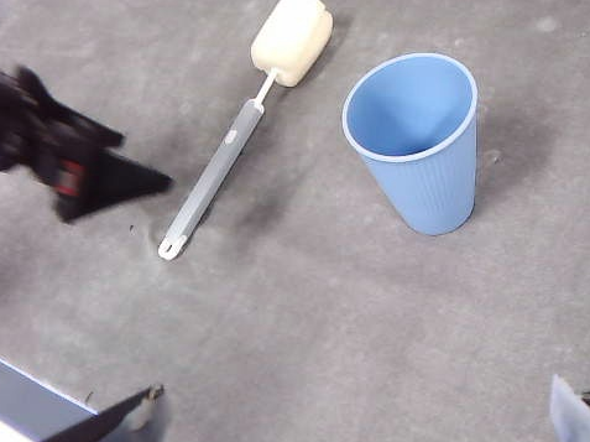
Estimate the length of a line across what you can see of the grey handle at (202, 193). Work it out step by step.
Physical size: about 16.4 cm
Endpoints: (163, 258), (258, 102)
Size in the image = sqrt((258 - 163)^2 + (258 - 102)^2) = 183 px
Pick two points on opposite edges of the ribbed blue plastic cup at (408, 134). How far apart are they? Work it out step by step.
Physical size: about 11.2 cm
Endpoints: (407, 223), (410, 54)
Size in the image = sqrt((410 - 407)^2 + (223 - 54)^2) = 169 px
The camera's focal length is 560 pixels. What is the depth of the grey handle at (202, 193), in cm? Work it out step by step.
Depth = focal length * physical size / size in the image = 560 * 16.4 / 183 = 50.2 cm
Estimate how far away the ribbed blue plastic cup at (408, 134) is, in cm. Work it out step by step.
Depth = focal length * physical size / size in the image = 560 * 11.2 / 169 = 37.1 cm
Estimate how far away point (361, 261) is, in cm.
42.6
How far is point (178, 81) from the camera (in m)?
0.579
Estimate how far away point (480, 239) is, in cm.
40.4
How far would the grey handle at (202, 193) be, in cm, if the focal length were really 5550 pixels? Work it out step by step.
Depth = focal length * physical size / size in the image = 5550 * 16.4 / 183 = 497.4 cm
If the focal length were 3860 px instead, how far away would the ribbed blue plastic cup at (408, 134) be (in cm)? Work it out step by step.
Depth = focal length * physical size / size in the image = 3860 * 11.2 / 169 = 255.8 cm
